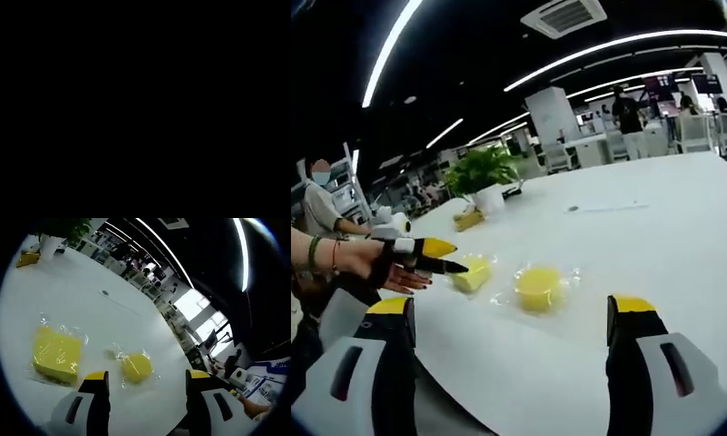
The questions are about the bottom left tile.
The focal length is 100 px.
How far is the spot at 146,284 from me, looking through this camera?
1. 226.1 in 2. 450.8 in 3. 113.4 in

3. 113.4 in

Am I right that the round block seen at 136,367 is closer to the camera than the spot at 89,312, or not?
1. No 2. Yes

2. Yes

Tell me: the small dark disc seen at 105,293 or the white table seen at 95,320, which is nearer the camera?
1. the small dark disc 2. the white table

2. the white table

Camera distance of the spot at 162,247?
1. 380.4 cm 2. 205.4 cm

1. 380.4 cm

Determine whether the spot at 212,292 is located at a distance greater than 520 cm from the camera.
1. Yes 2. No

2. No

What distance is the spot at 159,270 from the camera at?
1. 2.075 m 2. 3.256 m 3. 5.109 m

2. 3.256 m

